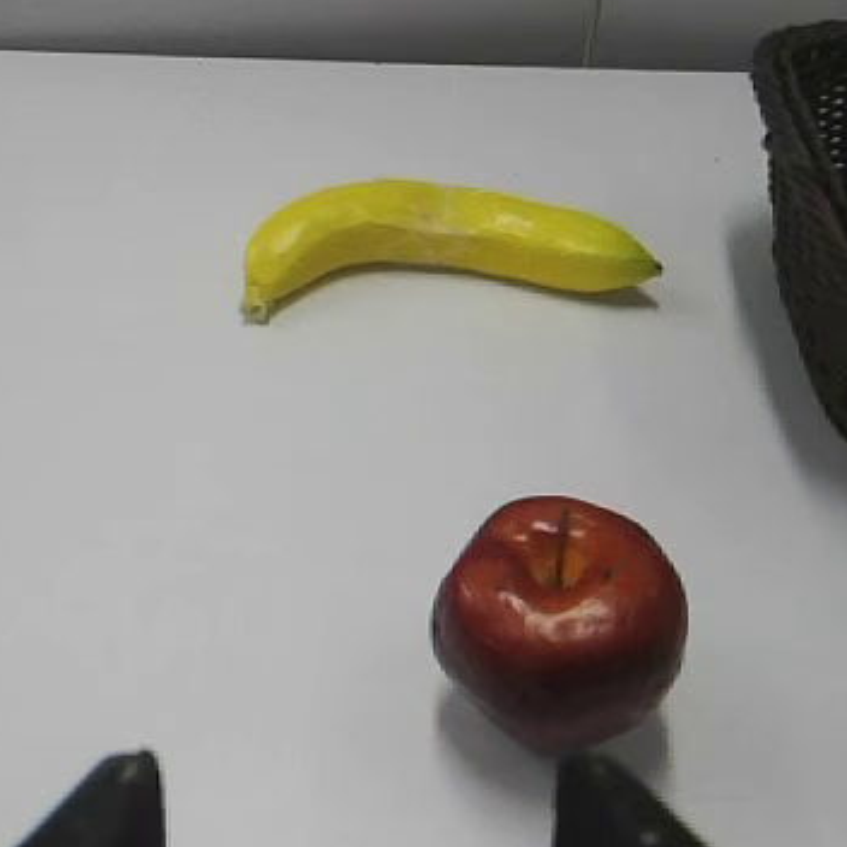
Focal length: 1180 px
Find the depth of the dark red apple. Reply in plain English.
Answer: The depth is 32.2 cm.
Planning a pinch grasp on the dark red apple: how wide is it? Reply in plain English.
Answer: Around 7.0 cm across.
